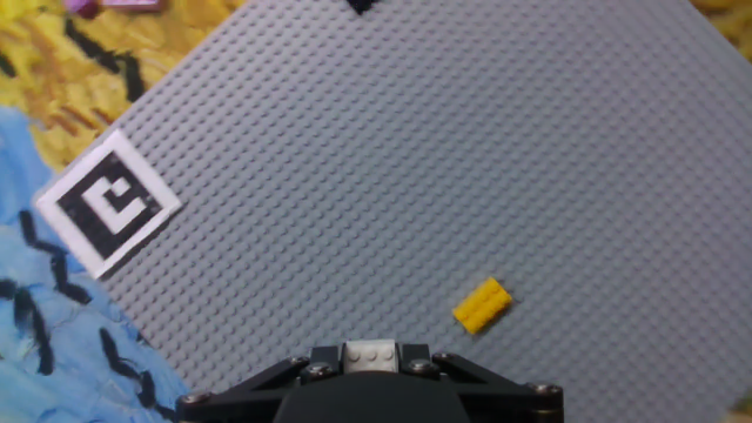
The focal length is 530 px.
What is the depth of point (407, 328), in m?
0.31
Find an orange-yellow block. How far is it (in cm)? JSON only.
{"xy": [489, 299], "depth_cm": 30.8}
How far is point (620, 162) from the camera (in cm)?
31.5
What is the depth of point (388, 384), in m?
0.12
